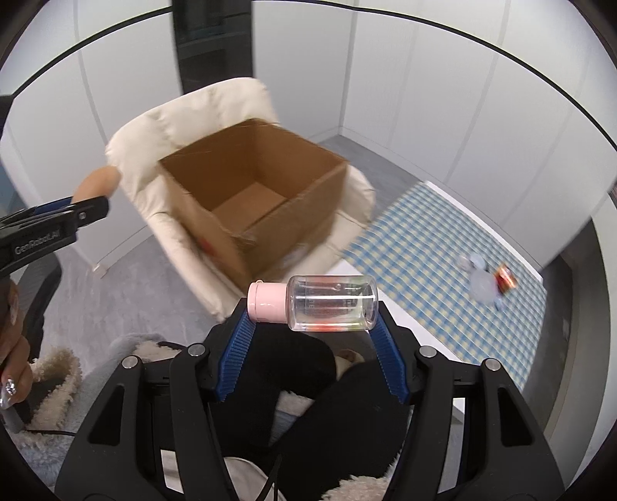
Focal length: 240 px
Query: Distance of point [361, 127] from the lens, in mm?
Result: 1564 millimetres
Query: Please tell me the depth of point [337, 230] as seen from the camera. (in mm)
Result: 628 millimetres
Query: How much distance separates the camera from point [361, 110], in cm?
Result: 146.5 centimetres
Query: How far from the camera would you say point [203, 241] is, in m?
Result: 0.457 metres
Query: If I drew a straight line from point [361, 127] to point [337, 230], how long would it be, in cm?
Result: 127.7 centimetres
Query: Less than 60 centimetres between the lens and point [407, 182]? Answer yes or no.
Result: no
